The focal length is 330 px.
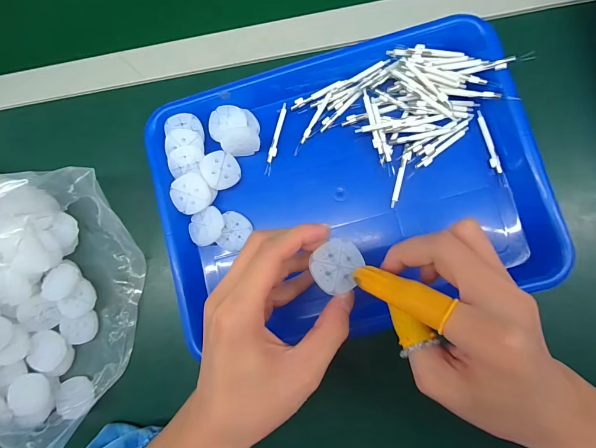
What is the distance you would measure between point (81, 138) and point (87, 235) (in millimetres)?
116

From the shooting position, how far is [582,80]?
0.30 m

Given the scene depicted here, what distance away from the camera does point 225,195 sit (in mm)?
316

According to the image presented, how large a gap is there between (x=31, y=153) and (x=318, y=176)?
328 millimetres

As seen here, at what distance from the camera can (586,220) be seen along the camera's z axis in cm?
29.1

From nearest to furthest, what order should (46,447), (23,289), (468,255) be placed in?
(468,255) → (46,447) → (23,289)

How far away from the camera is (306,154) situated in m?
0.32

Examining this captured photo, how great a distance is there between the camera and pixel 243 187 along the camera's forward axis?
31.8cm

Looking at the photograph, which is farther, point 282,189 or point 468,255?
point 282,189

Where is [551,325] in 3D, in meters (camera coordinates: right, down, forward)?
(0.233, 0.093, 0.306)

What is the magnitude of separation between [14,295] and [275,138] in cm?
28.6

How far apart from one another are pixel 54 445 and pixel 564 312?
1.516 ft

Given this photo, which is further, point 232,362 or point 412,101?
point 412,101

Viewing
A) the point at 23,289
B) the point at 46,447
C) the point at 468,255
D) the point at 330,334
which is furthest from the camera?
the point at 23,289

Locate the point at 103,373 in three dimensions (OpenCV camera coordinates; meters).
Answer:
(-0.184, 0.142, 0.316)

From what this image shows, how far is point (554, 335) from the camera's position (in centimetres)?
30.6

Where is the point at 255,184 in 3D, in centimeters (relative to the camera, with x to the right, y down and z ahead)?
(-4.1, -3.7, 31.8)

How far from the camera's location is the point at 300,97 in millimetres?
323

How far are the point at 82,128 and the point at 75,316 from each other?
20.4 centimetres

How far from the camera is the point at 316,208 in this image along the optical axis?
31.5 cm

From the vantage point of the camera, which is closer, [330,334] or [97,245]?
[330,334]

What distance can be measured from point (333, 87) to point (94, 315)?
0.32m

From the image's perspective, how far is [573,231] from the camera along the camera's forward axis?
29.1cm
